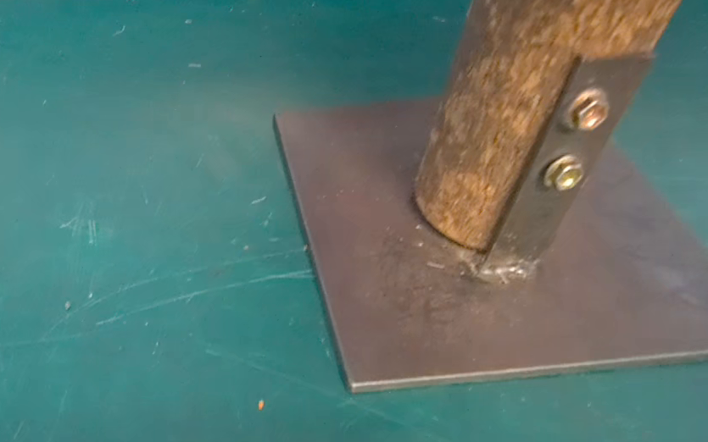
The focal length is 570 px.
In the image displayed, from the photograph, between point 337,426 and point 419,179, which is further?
point 419,179

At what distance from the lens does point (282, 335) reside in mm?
199

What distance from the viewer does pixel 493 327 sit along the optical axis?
0.701 ft

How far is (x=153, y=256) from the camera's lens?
21.2cm

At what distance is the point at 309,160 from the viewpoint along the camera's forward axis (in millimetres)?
257

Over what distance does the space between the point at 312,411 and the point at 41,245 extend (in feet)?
0.401

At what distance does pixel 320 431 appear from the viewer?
0.180 m

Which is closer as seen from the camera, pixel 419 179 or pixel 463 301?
pixel 463 301

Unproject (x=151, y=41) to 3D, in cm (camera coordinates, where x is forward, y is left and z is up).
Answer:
(30.9, 11.4, 9.5)

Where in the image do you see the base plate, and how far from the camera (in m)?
[600,323], 0.223 m

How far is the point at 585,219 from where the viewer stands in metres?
0.254

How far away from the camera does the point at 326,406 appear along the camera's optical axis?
18.6 centimetres

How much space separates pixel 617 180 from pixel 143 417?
20.6cm

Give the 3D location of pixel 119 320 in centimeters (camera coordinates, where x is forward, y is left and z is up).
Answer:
(19.1, 8.4, -3.4)

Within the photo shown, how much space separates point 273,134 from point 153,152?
56 mm

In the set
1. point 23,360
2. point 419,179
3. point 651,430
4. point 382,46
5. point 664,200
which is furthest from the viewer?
point 382,46

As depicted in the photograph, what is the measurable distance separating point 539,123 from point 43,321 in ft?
0.563

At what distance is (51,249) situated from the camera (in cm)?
20.6
